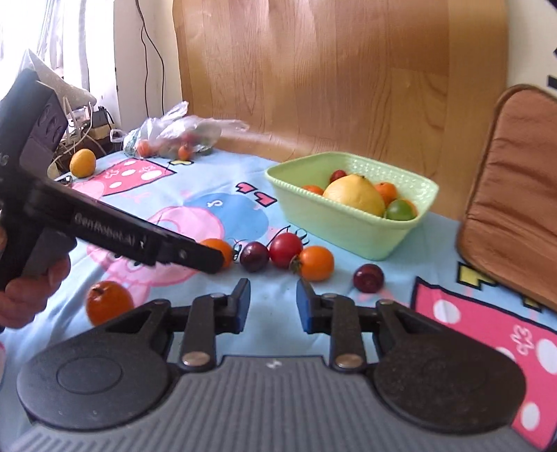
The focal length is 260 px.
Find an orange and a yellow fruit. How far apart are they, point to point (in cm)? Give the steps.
Orange: at (109, 300), depth ≈ 15.2 cm
Yellow fruit: at (352, 190), depth ≈ 23.4 cm
Offset in the image plane ≈ 20.9 cm
Depth offset = 23.4 - 15.2 = 8.2 cm
Distance = √(offset in the image plane² + depth offset²) = √(20.9² + 8.2²) = 22.5 cm
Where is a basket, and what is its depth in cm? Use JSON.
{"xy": [372, 237], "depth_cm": 21.1}
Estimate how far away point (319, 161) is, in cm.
35.8
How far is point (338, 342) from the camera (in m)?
0.064
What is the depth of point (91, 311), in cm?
14.6
